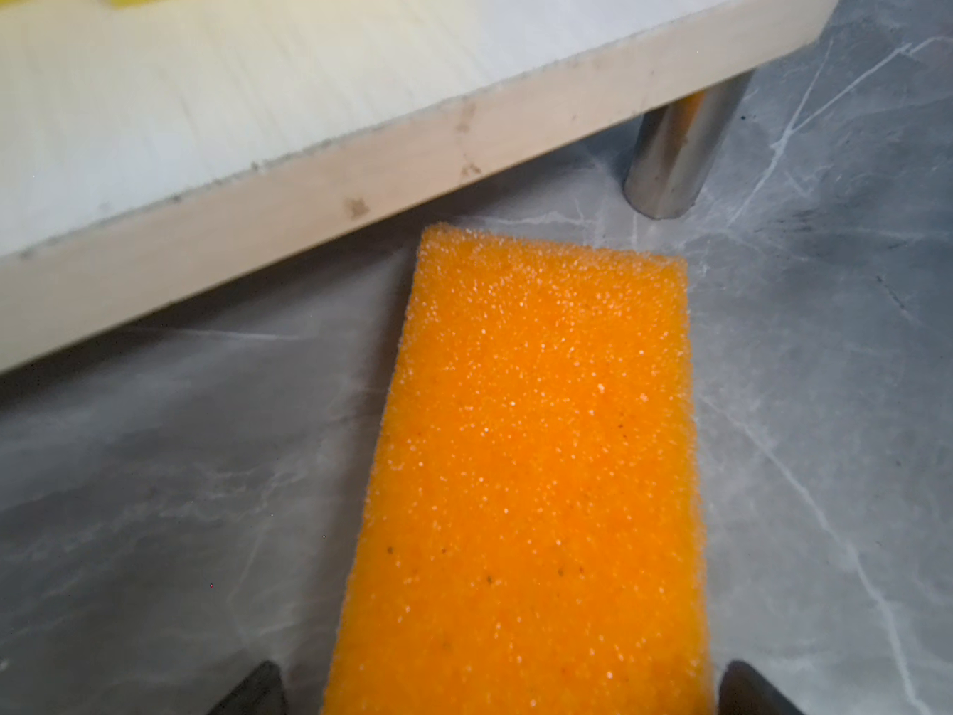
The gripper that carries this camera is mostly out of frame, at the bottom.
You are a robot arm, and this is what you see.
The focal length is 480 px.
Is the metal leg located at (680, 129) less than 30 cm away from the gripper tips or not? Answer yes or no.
yes

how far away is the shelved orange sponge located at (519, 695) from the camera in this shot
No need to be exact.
about 8 cm

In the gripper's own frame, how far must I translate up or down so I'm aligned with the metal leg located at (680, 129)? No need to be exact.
up by 10 cm

